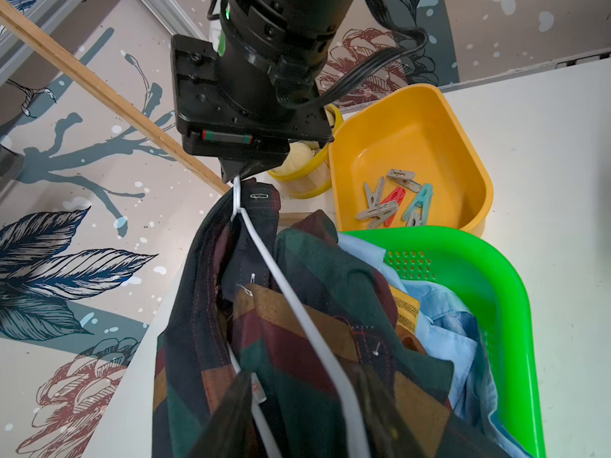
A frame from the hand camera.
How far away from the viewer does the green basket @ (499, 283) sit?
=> 20 centimetres.
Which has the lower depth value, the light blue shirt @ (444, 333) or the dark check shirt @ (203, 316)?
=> The dark check shirt.
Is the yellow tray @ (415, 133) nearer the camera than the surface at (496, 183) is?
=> No.
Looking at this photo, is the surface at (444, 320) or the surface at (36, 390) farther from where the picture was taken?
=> The surface at (36, 390).
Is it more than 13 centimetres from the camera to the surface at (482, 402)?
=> Yes.
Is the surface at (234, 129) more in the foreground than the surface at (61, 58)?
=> Yes.
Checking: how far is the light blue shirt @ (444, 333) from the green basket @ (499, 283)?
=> 7 centimetres.
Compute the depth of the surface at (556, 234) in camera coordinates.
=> 27 centimetres.
